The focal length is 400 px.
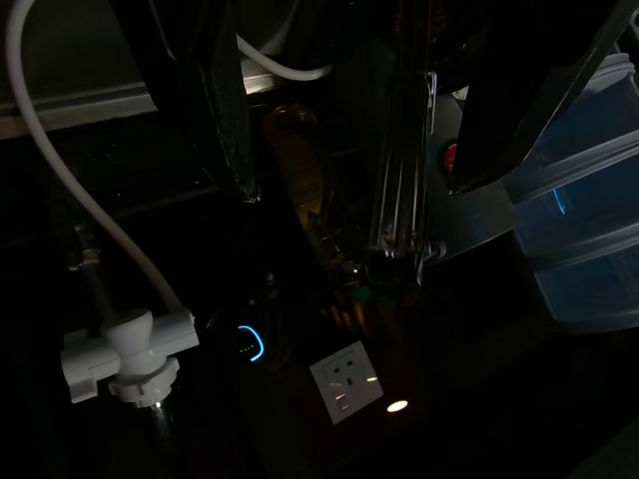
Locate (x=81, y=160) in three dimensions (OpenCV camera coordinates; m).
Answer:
(-0.258, -0.097, 0.430)

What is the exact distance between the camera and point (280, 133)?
51.2cm

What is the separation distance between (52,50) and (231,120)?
40.3 centimetres

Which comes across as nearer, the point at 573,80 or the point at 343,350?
the point at 573,80

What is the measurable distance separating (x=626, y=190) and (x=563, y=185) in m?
0.071

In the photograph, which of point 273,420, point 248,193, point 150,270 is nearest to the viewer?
point 248,193

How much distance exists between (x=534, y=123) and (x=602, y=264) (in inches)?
21.04

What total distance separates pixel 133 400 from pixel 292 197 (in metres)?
0.305

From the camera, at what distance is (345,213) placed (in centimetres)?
52.4

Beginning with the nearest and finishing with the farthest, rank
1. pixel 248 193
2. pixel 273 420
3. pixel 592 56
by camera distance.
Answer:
1. pixel 592 56
2. pixel 248 193
3. pixel 273 420

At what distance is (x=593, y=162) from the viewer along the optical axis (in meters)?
0.492

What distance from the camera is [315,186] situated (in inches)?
20.52

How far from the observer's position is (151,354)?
10.27 inches

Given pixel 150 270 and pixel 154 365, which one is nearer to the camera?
pixel 154 365

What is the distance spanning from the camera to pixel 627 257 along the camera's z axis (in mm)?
480

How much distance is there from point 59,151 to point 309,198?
280 millimetres

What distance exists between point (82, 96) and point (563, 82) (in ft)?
1.419

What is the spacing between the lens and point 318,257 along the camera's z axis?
0.503 metres

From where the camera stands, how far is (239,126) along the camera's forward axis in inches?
3.45

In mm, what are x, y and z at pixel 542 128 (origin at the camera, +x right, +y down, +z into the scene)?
(44, -23, 76)

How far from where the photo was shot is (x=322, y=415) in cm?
51.4

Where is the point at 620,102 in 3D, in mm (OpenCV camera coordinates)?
(406, -195, 517)

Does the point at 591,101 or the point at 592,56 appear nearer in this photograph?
the point at 592,56
